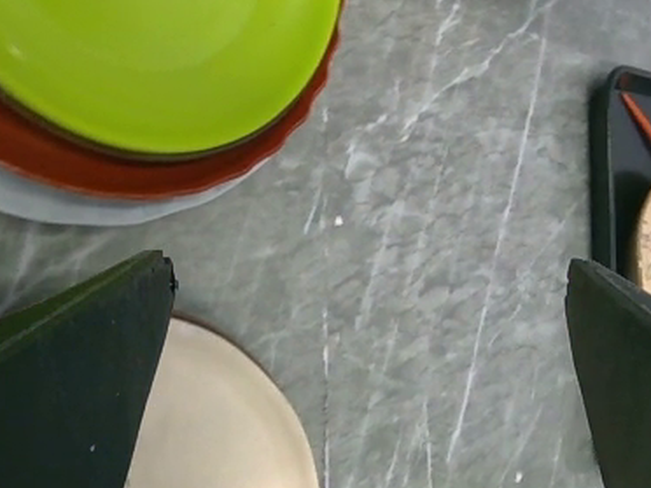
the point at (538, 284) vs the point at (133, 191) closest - the point at (133, 191)
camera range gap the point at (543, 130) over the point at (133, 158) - 27.4 centimetres
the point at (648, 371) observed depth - 9.7 centimetres
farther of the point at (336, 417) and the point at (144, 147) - the point at (336, 417)
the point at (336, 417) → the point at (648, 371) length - 28.5 centimetres
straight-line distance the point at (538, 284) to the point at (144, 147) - 35.2 centimetres
